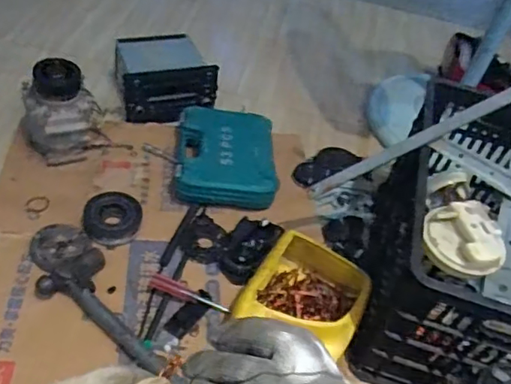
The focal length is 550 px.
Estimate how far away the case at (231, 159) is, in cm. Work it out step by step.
Edge pixels: (172, 179), (278, 179)
True size ≈ 21.5 cm
Size in the image = 278 − 172 = 106 px
Distance from the camera = focal length × true size ÷ size in the image = 550 × 21.5 ÷ 106 = 111.6 cm
